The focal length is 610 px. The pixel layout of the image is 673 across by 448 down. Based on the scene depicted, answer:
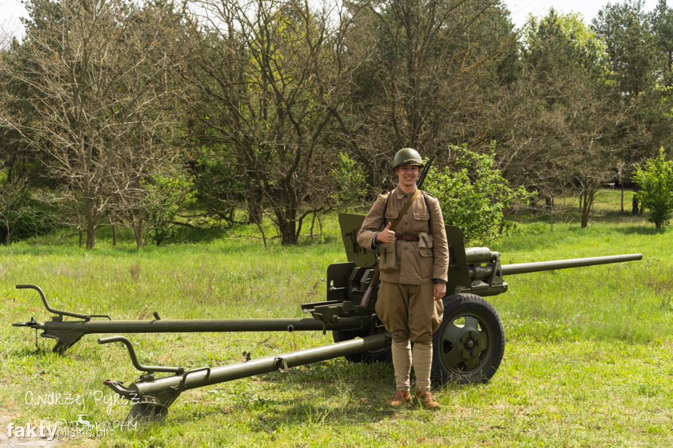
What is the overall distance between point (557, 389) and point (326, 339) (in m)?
2.70

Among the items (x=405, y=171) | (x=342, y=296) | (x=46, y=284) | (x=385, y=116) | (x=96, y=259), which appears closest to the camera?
(x=405, y=171)

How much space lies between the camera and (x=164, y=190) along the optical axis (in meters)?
27.2

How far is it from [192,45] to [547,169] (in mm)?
20159

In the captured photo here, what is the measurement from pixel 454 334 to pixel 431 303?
684 millimetres

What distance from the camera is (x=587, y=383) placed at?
18.8 ft

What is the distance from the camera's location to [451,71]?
2602 cm

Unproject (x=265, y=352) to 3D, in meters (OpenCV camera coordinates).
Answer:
(-0.77, 1.38, 6.62)

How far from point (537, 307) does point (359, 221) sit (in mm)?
4737

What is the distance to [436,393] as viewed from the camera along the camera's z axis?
5223 mm

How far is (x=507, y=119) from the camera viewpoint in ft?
87.2

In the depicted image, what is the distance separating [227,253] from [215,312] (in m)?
11.2

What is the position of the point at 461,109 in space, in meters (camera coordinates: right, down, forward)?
(4.97, -4.58, 24.53)

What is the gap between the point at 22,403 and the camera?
4.43 metres

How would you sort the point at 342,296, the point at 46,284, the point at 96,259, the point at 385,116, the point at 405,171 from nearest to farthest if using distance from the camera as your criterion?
the point at 405,171 < the point at 342,296 < the point at 46,284 < the point at 96,259 < the point at 385,116

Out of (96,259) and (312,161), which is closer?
(96,259)

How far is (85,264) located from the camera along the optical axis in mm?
13141

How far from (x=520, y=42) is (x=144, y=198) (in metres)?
29.0

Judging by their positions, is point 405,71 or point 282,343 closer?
point 282,343

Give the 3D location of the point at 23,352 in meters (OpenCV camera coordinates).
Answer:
(-2.94, 1.21, 5.77)

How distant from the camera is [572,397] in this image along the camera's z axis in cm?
535

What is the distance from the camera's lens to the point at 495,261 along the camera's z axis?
19.7 ft

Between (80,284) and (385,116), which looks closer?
(80,284)
